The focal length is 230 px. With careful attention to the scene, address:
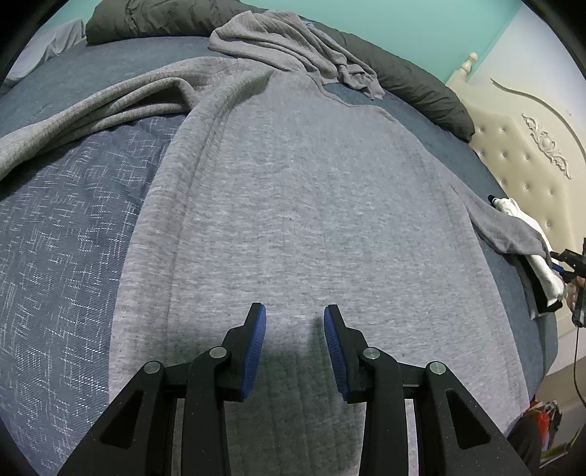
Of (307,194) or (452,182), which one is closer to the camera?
(307,194)

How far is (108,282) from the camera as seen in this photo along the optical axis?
4.08 inches

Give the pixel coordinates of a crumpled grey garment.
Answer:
[293, 43]

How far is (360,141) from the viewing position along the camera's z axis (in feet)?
0.954

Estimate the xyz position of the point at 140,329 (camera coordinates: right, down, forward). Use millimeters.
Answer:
(-76, 41, 88)

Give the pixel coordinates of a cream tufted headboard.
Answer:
[523, 161]

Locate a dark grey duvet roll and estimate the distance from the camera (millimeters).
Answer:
(410, 84), 623 millimeters

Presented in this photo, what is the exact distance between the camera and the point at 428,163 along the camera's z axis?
0.353 meters

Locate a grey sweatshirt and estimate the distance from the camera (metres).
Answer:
(293, 204), 0.178 metres

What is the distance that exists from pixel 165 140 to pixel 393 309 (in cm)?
24.9

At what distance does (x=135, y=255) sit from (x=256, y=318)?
7.5 cm

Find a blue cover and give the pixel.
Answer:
(62, 227)

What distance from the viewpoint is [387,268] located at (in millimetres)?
186

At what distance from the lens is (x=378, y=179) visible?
25.6cm

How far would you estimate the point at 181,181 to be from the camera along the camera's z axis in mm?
135

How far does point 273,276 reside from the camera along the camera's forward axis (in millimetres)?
143

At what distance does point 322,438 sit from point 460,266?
0.890ft

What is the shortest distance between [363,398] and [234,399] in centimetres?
4.3

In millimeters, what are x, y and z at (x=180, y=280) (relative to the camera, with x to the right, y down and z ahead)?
(-65, 19, 117)

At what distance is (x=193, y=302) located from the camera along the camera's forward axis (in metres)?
0.115

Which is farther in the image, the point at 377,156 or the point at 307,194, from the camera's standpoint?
the point at 377,156

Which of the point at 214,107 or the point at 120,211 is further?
the point at 214,107
